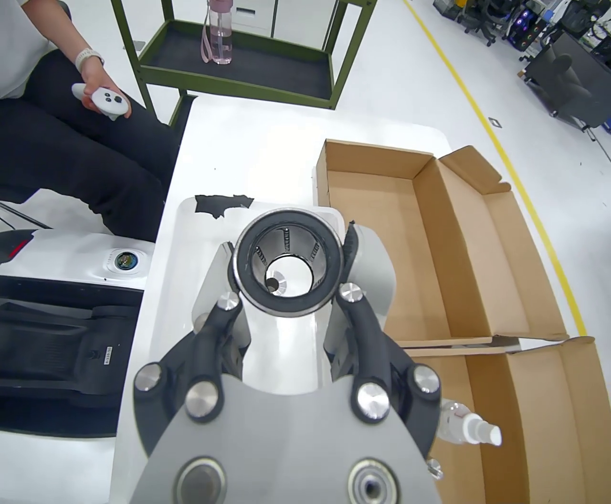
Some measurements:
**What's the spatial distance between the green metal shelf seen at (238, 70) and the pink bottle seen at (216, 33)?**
The distance is about 13.1 cm.

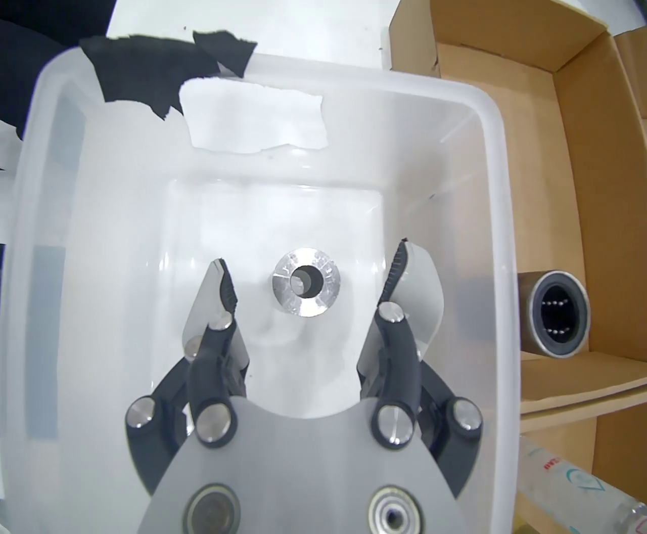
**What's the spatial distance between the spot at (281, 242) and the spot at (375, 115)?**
The distance is about 10.6 cm.

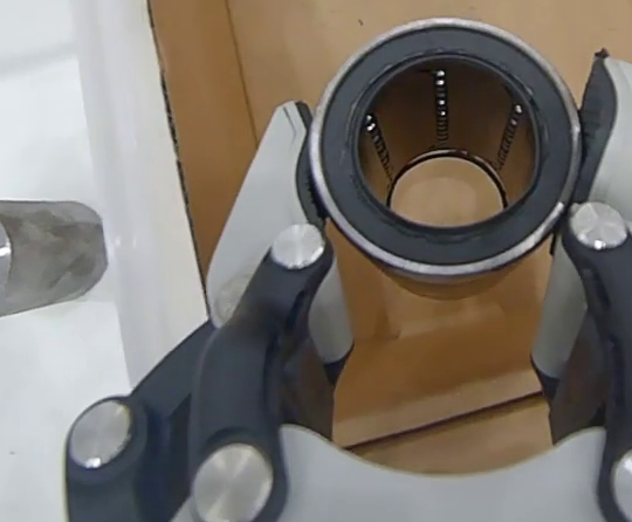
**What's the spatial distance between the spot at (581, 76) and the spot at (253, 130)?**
The distance is about 12.7 cm.

